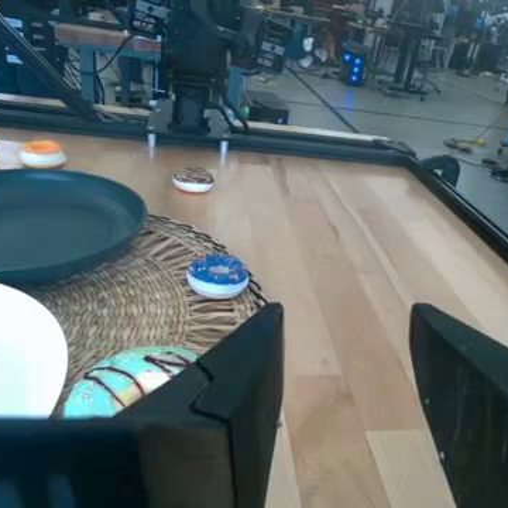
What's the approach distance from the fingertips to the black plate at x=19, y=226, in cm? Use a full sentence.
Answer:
Moving straight along its axis, the tool tip reaches the level of the black plate after 28.1 centimeters.
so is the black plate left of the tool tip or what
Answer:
yes
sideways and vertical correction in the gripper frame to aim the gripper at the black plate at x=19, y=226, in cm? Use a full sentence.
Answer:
Aligning the claw with the black plate at x=19, y=226 in the end effector's frame takes 24.7 centimeters to the left and 5.9 centimeters down.
